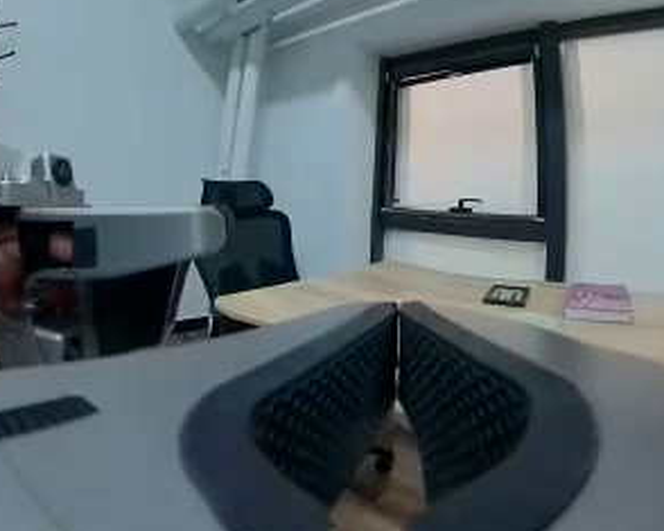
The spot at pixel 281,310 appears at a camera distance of 84 centimetres.
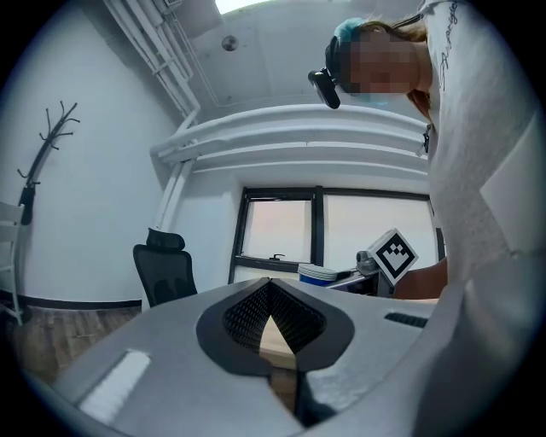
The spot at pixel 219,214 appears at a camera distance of 122 centimetres.
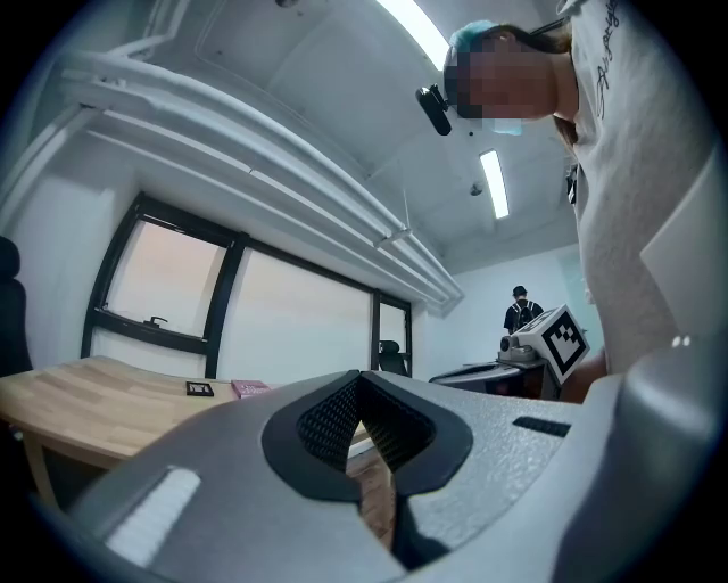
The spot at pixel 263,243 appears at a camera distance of 127 centimetres.
